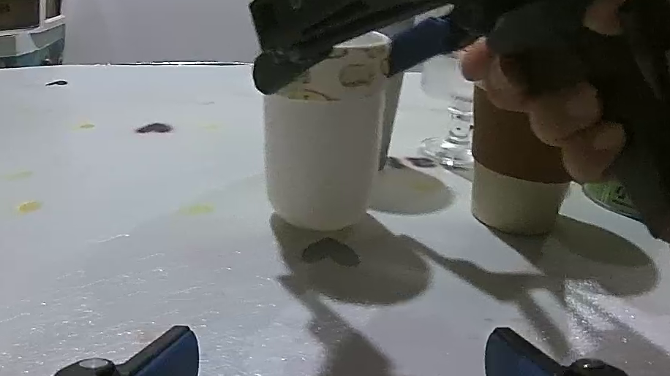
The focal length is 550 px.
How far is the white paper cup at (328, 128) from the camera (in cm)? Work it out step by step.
Real size ~ 6.2 cm
Edge pixels: (263, 118), (382, 138)
Apparent size = sqrt((382 - 263)**2 + (138 - 118)**2) = 121 px
Distance from the camera = focal length * real size / apparent size = 550 * 6.2 / 121 = 28.2 cm
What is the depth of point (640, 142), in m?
0.138
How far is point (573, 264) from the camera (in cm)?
29.1
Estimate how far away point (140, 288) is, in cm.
23.4
